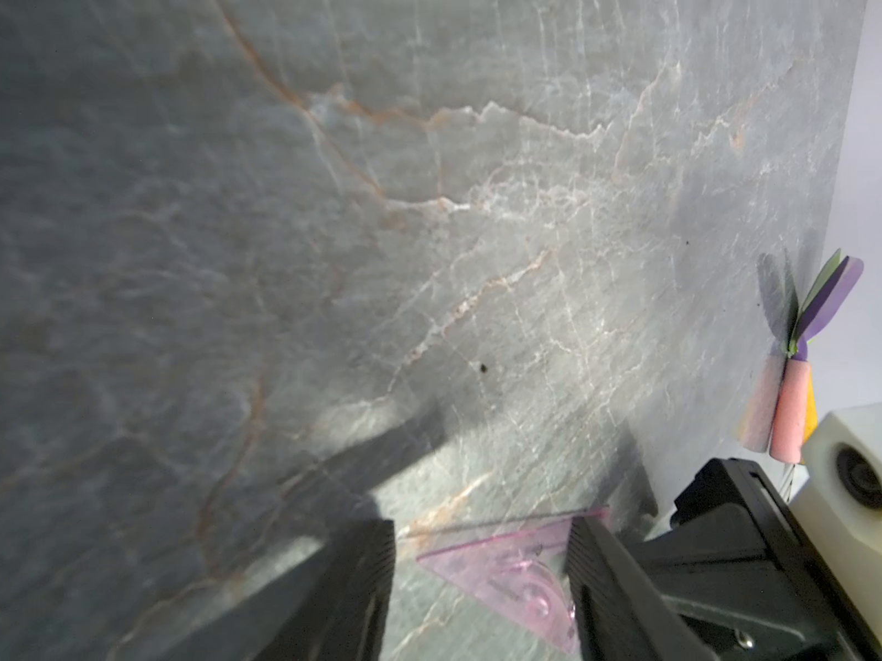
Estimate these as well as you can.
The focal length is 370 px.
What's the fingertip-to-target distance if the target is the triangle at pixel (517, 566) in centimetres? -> Roughly 5.9 centimeters
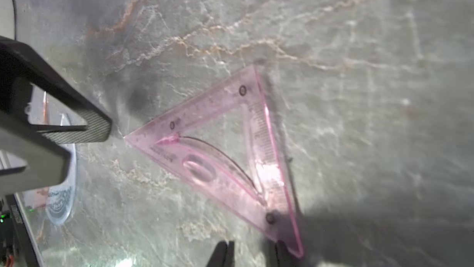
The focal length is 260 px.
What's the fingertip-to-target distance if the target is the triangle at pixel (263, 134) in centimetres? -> Roughly 4.3 centimeters
